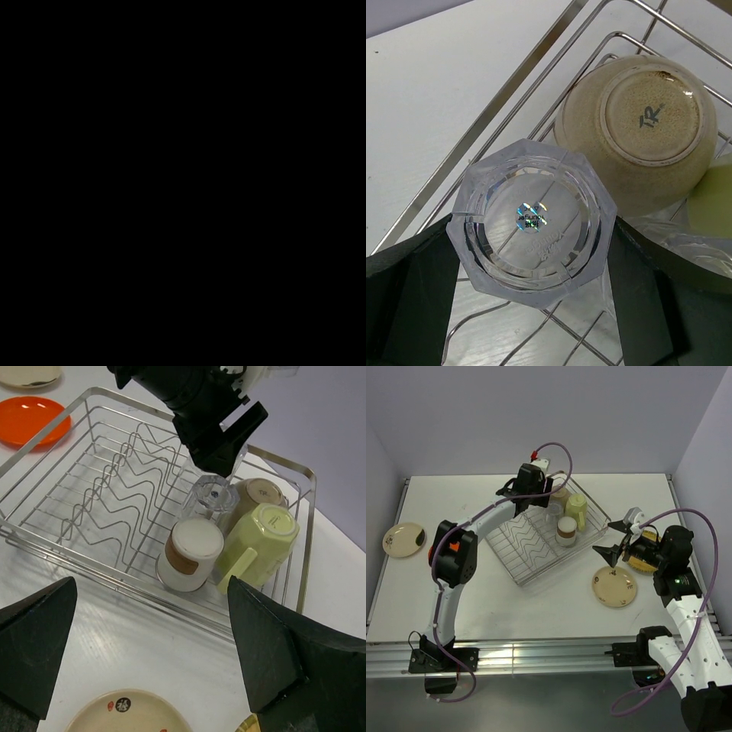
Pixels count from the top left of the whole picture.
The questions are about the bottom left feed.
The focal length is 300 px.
the zigzag dividers @ [117, 492] depth along approach from the jaw tips (mm)	330
the pale-green mug @ [264, 533] left or right of hand	right
jaw tip to the brown-and-white cup @ [192, 553] distance (mm)	204
fingertip-to-zigzag dividers @ [117, 492] lateral offset (mm; count right as positive)	-74
TCP to the pale-green mug @ [264, 533] along tool axis (mm)	160
